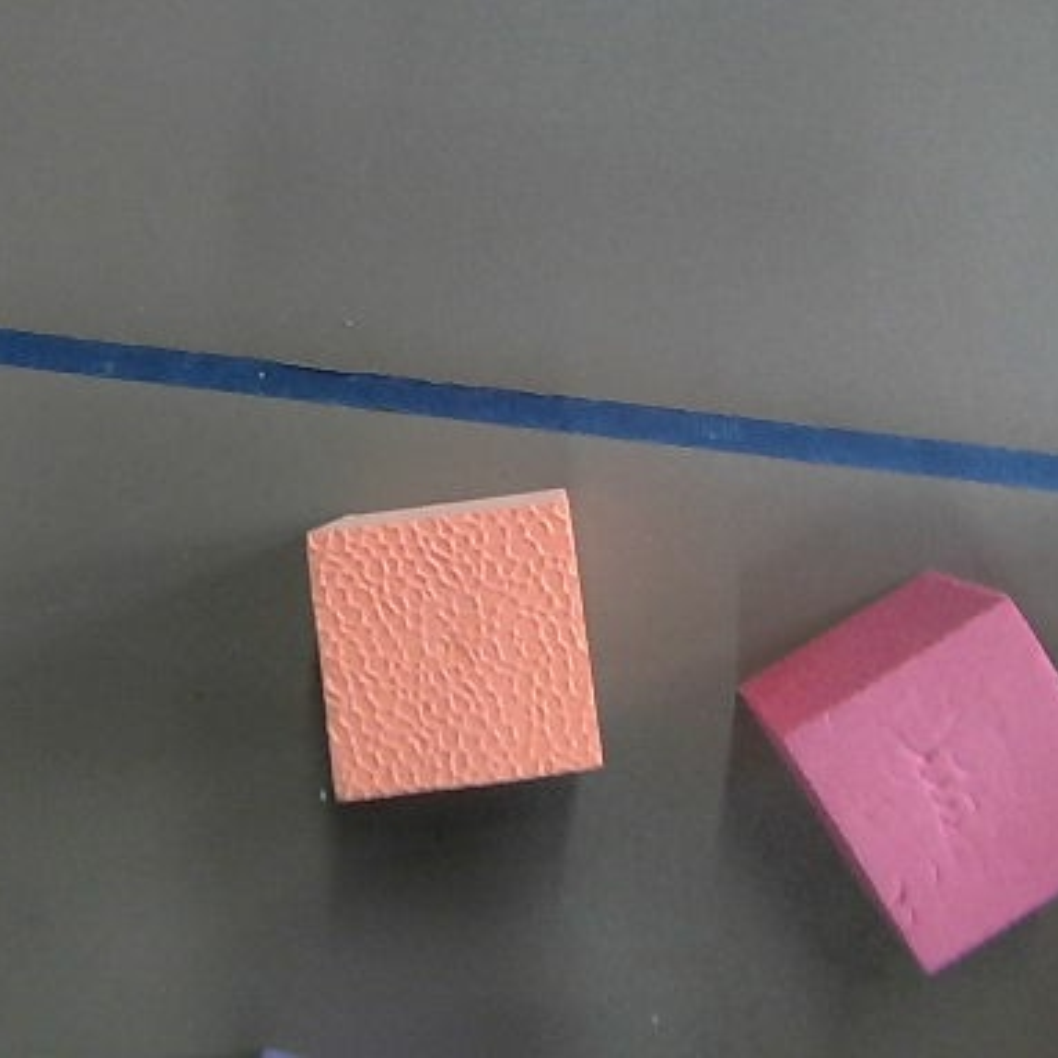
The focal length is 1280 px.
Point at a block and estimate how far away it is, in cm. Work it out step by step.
Pixel: (968, 788)
Opposite edges: (855, 615), (1039, 904)
Span in the image = √((1039 − 855)² + (904 − 615)²) = 343 px
Actual span ≈ 7.8 cm
Depth = focal length × actual span ÷ span in the image = 1280 × 7.8 ÷ 343 = 29.1 cm
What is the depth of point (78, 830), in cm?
34.3
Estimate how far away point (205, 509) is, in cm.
34.4
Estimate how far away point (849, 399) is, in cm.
34.1
